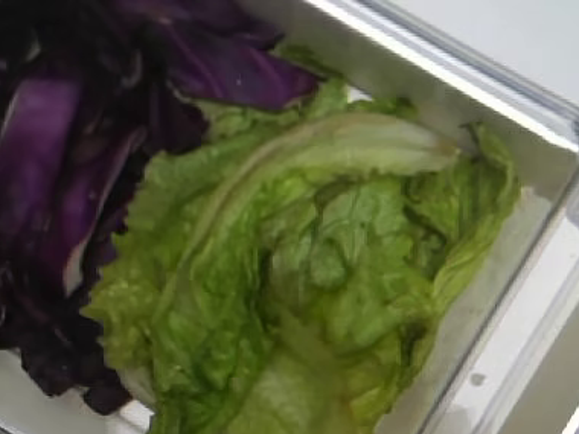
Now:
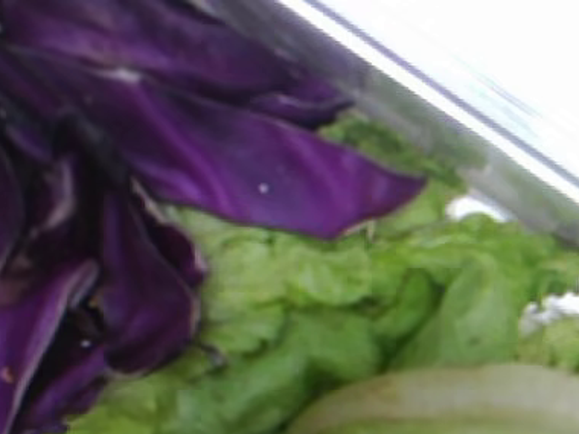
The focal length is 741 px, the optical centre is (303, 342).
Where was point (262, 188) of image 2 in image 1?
[238, 81]
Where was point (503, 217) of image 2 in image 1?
[369, 94]
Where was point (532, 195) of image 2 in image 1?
[378, 69]
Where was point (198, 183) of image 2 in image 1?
[203, 81]
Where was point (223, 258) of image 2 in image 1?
[217, 124]
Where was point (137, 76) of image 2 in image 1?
[171, 21]
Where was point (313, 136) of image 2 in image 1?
[264, 53]
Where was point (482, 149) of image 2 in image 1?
[351, 46]
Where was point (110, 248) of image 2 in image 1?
[155, 117]
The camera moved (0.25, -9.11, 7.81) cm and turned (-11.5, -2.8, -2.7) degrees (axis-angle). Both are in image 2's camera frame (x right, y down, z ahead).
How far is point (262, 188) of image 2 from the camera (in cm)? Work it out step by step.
Same point in image 1: (238, 81)
Lens distortion: small
With the camera's turn undone = (238, 81) rotated by (11.5, 2.8, 2.7) degrees = (287, -103)
Parallax in y = -103 - 188 = -291 px
Pixels from centre = -103 - 342 = -445 px
Depth = (focal length · move down - pixels from centre · move ahead) / parallax = (741 · (-9.11) - (-445) · 7.81) / (-291) = (-6750.51 - (-3475.45)) / (-291) = -3275.06 / (-291) = 11.3 cm
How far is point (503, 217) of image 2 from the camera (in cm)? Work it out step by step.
Same point in image 1: (369, 94)
Lens distortion: small
With the camera's turn undone = (369, 94) rotated by (11.5, 2.8, 2.7) degrees = (430, -83)
Parallax in y = -83 - 217 = -300 px
Pixels from centre = -83 - 342 = -425 px
Depth = (focal length · move down - pixels from centre · move ahead) / parallax = (741 · (-9.11) - (-425) · 7.81) / (-300) = (-6750.51 - (-3319.25)) / (-300) = -3431.26 / (-300) = 11.4 cm
